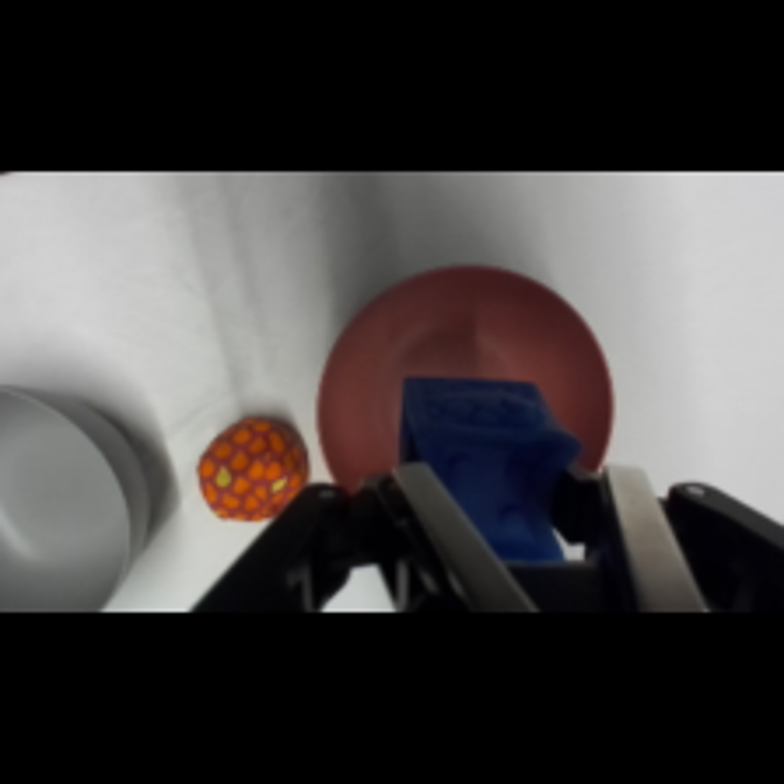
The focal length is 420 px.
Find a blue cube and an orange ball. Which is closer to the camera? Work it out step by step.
Blue cube: at (484, 467), depth ≈ 13.3 cm
Orange ball: at (253, 467), depth ≈ 25.9 cm
Compare the depths: 13.3 < 25.9
Answer: blue cube
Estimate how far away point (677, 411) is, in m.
0.309
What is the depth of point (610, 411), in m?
0.247
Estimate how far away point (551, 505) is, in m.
0.134
